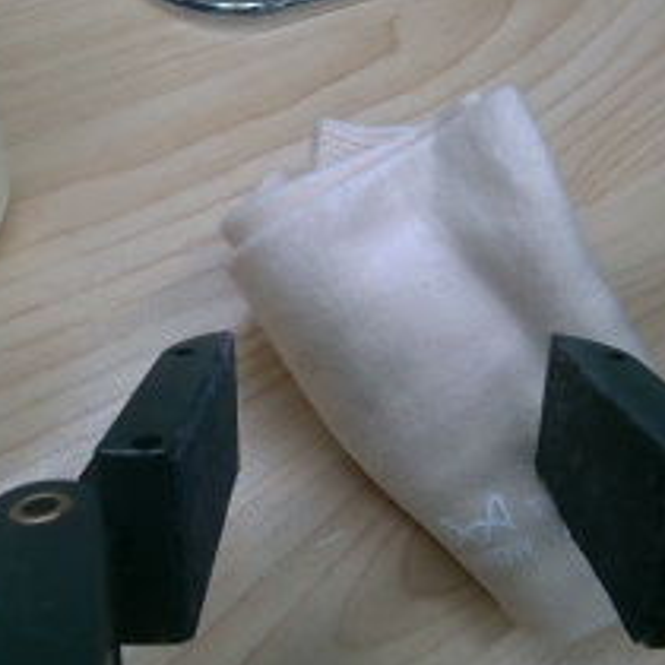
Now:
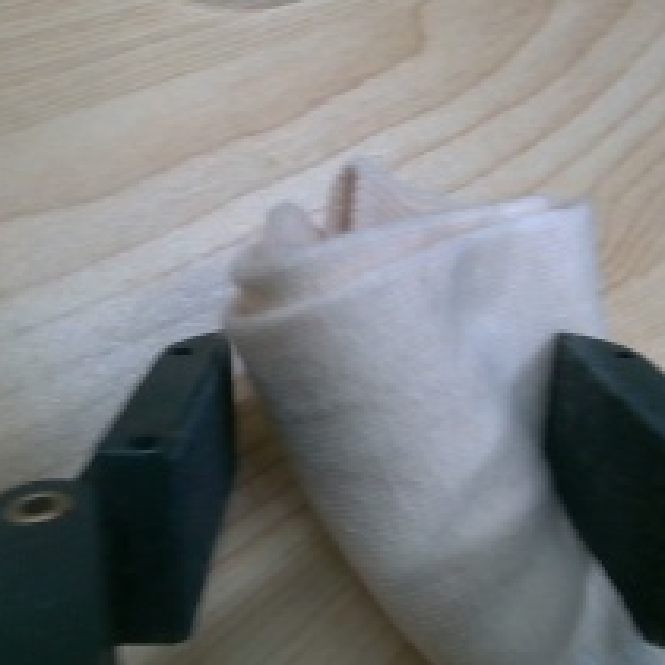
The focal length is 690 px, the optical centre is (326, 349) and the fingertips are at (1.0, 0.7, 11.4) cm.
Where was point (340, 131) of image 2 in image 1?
[327, 112]
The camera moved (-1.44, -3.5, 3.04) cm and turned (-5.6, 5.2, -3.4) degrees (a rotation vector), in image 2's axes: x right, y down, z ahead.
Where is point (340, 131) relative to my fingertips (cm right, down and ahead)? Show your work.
In image 1: (327, 112)
Lens distortion: small
Without the rotation = (327, 112) rotated by (5.6, -5.2, 3.4) degrees = (280, 31)
Parallax in y = 31 - 131 = -100 px
Pixels from centre = 31 - 349 = -318 px
Depth = (focal length · move down - pixels from centre · move ahead) / parallax = (690 · (-3.5) - (-318) · 3.04) / (-100) = (-2415 - (-966.72)) / (-100) = -1448.28 / (-100) = 14.5 cm
Right of the camera = (x - centre x) · depth / focal length = (340 - 326) · 14.5 / 690 = 0.3 cm
Down from the camera = (y - centre y) · depth / focal length = (131 - 349) · 14.5 / 690 = -4.6 cm
Offset = (right, down, depth) - fingertips = (0.3, -4.6, 14.5) - (1.0, 0.7, 11.4) = (-0.7, -5.3, 3.1) cm
Between the fingers? no
